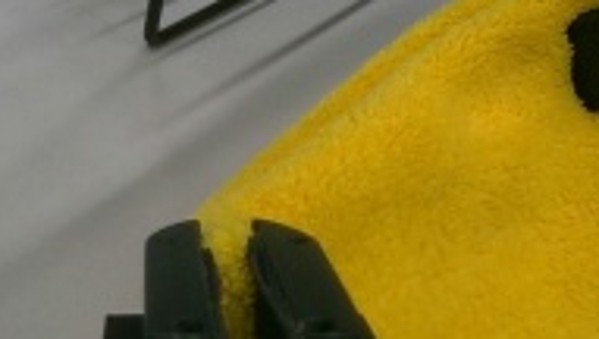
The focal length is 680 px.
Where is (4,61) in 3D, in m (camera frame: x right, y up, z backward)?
(-0.083, 0.031, -0.184)

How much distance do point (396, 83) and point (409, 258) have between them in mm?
33

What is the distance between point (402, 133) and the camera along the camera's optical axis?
0.13m

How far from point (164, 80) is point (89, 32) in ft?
0.09

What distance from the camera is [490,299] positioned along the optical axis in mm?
149

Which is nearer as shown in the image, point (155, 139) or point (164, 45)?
point (155, 139)

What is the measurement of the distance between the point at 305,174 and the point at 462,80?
0.05 metres

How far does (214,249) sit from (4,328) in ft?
0.22

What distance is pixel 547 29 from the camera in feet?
0.51

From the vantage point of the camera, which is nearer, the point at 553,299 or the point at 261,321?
the point at 261,321

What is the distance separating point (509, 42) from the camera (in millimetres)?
150

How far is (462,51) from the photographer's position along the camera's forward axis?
0.472ft

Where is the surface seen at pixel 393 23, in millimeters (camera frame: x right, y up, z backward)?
(31, 50, -254)

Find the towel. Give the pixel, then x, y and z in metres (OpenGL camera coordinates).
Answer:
(509, 255), at (0.043, -0.018, -0.152)

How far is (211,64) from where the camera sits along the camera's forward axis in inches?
8.29

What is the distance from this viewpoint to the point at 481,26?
14.8 cm

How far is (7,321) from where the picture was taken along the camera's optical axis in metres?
0.14
